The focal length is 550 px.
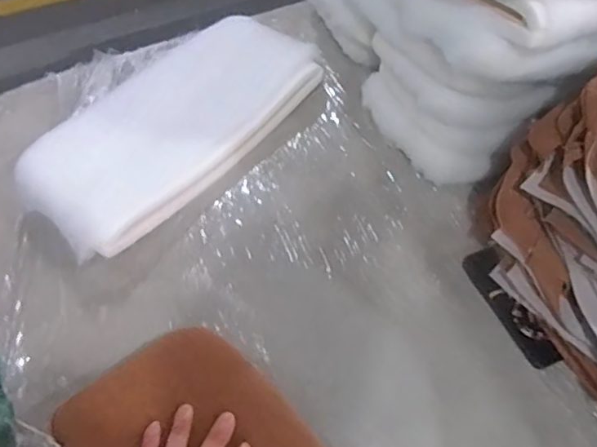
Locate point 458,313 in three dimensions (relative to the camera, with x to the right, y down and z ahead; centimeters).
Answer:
(20.4, 11.5, 71.1)

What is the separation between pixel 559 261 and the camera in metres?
0.592

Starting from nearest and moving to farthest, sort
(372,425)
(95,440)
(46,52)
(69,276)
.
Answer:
1. (95,440)
2. (372,425)
3. (69,276)
4. (46,52)

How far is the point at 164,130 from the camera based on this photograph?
0.775 m

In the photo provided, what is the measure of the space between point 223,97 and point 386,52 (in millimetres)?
250

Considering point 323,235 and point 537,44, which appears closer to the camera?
point 537,44

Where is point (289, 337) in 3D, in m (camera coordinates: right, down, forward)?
(-0.011, 0.141, 0.688)

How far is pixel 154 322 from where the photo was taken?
69.5cm

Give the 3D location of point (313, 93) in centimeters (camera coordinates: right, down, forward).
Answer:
(2.4, -21.6, 90.7)

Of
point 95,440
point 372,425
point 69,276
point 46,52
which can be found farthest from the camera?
point 46,52

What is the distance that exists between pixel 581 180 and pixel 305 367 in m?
0.366

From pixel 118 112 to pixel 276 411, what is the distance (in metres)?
0.472

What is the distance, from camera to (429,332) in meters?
0.693

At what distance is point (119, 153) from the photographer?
0.744 m

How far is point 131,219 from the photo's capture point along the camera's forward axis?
0.700 m

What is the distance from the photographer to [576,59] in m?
0.643

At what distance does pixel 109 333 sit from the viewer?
684 mm

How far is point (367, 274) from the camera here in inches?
29.15

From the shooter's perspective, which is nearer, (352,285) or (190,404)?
(190,404)

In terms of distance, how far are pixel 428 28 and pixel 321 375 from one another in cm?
43.8

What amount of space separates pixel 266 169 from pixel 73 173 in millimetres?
266

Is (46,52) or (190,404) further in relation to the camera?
(46,52)

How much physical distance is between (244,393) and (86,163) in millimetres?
375
